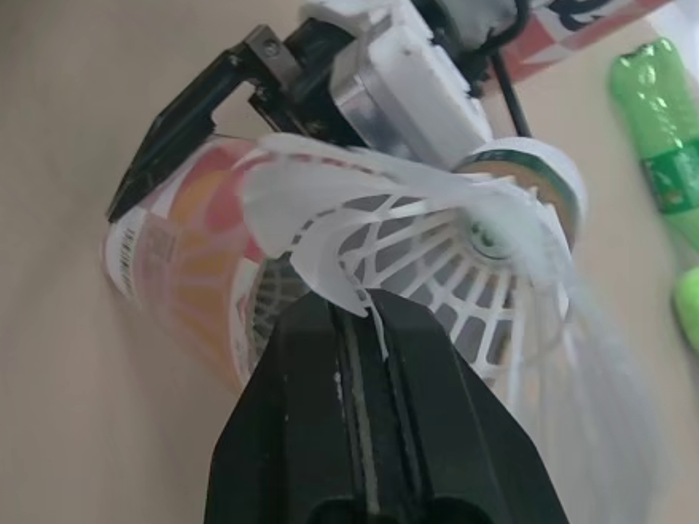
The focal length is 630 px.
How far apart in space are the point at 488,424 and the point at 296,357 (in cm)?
2.2

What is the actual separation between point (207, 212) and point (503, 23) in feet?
0.47

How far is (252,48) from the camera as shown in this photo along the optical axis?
0.19 meters

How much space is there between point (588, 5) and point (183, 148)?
266 millimetres

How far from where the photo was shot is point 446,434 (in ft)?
0.21

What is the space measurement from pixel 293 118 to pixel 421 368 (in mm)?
145

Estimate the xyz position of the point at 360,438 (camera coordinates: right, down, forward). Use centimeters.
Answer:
(0.1, 1.8, 6.3)

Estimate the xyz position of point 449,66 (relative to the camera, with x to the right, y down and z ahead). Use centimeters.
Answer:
(3.1, -6.1, 19.5)

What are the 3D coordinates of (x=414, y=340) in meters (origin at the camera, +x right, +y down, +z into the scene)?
(0.008, 0.009, 0.075)

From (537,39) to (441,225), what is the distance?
29.3cm

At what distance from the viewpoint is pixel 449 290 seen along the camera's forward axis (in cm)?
13.1

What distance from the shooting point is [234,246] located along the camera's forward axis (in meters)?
0.14

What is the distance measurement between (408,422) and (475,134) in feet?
0.45

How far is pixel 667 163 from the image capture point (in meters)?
0.60

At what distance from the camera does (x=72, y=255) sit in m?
0.22

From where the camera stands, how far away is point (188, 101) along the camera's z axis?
0.19 metres

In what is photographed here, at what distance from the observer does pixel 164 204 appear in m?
0.18

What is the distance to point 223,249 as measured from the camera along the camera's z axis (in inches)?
5.78
